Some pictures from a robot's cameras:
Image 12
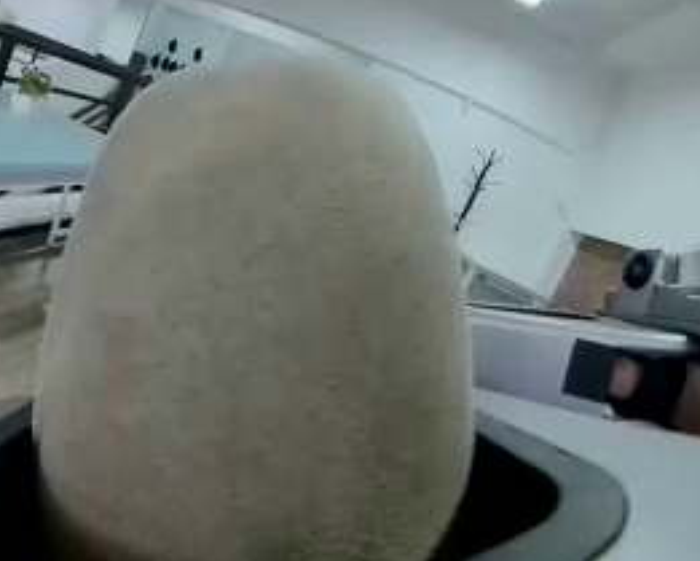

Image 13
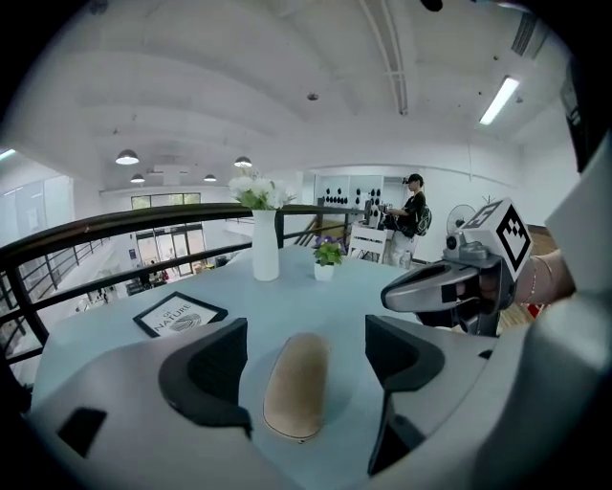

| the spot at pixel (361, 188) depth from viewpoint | 14.7 ft. |
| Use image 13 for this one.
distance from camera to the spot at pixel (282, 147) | 12.9 ft. |
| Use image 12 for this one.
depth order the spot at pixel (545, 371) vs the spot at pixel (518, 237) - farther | The spot at pixel (518, 237). |
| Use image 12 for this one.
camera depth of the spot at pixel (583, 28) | 11.1 ft. |
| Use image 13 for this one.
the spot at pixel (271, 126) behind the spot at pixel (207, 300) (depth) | 9.9 ft. |
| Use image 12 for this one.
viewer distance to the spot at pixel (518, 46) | 12.0 ft. |
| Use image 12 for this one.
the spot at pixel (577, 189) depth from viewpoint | 13.1 ft. |
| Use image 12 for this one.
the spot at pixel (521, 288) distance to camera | 13.5 ft. |
